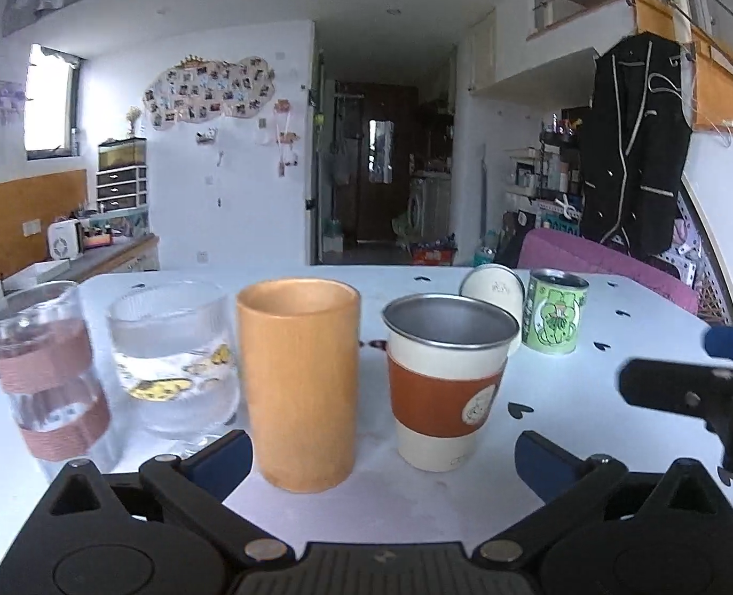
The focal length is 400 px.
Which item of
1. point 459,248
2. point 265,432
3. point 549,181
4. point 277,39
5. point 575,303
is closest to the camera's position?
point 265,432

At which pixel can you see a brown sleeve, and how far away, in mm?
(446,384), 206 mm

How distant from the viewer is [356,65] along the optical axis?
10.582 ft

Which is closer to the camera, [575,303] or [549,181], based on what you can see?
[575,303]

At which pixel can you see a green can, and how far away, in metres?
(554,317), 0.394 metres

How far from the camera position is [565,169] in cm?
149.8

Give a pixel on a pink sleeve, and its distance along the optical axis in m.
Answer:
(46,368), 0.171 m

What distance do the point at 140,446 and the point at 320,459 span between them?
14.6cm

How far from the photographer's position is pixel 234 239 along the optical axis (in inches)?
98.82

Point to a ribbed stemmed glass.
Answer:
[176, 363]

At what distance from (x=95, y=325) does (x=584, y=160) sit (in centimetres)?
129.5

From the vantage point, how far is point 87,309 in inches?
20.25

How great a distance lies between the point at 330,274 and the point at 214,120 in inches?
83.61

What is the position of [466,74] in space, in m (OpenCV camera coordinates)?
(0.628, -1.473, 2.254)

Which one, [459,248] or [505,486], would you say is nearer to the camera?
[505,486]

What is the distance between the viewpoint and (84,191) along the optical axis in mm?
2221

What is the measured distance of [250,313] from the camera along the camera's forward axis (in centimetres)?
18.7

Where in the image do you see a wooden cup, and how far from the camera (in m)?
(299, 384), 0.193 m

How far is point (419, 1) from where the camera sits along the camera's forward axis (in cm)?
173.8

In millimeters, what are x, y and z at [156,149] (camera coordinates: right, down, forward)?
(-1386, -1011, 2252)

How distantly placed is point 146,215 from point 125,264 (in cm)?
51.8

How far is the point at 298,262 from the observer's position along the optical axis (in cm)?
259.8
